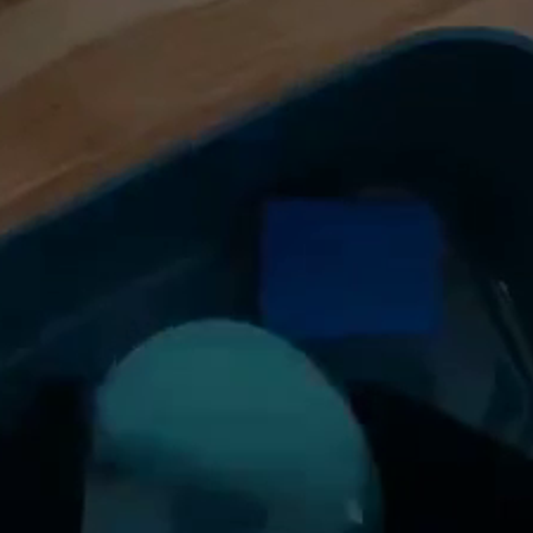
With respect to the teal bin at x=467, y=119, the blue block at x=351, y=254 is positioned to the left in the frame.
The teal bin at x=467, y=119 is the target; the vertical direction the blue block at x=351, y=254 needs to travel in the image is up.
